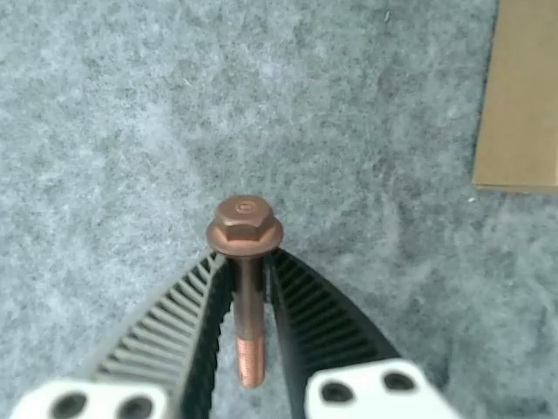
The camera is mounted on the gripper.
1. i need the depth for the point at (442, 103)
Report lengths in meters. No need to be exact.
0.13 metres
2. From the camera's point of view, is the point at (369, 212) more than 0.066 metres away? Answer yes or no.
yes
3. How far do you reckon the point at (288, 162) is from the point at (442, 103) (meters)? No need to be exact.
0.06 metres
4. Could you check if the point at (343, 192) is closer to the camera than 0.06 metres? Answer yes or no.
no
5. How far does the camera sit from the point at (433, 366) (meters)? No need to be exact.
0.14 metres
6. I want to know how far the point at (30, 343) is from the camera. Report lengths in meters. No need to be exact.
0.14 metres
